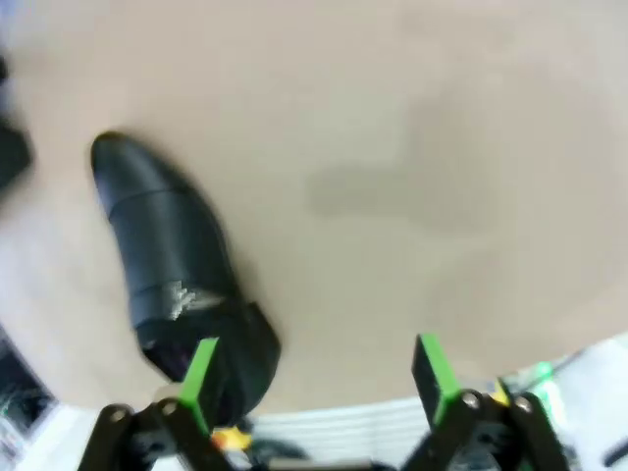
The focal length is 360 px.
- How far from the camera would you say pixel column 463, row 339 is?
- 0.299 meters
- Which of pixel column 371, row 410 and pixel column 53, row 192 is at the front, depth-wise?
- pixel column 53, row 192
- Could you check which is nearer to the camera, pixel column 442, row 430 or pixel column 270, row 202?
- pixel column 442, row 430
- Looking at this photo, would you say pixel column 180, row 330 is nearer to the camera than pixel column 586, row 452? True or false?
- true
